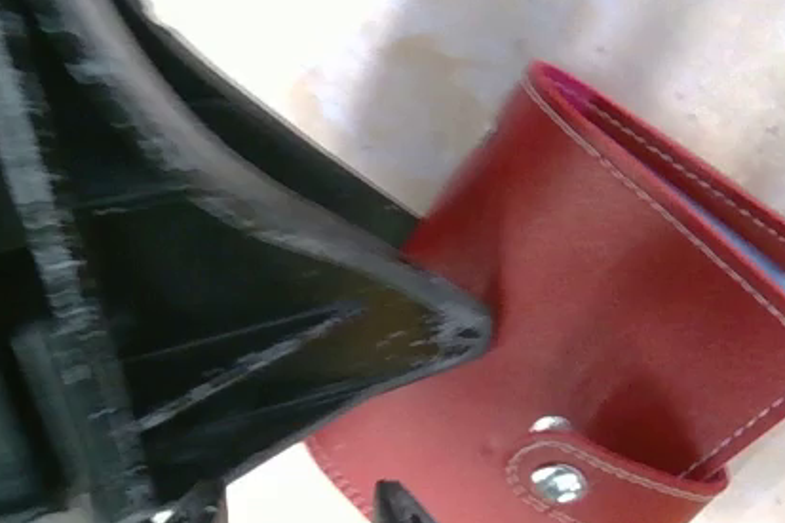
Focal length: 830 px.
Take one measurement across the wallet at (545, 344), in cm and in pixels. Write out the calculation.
Actual size: about 7.9 cm
Edges: (405, 248), (724, 468)
Size in pixels = sqrt((724 - 405)^2 + (468 - 248)^2) = 388 px
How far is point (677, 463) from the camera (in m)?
0.157
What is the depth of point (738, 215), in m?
0.152
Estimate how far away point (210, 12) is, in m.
0.218
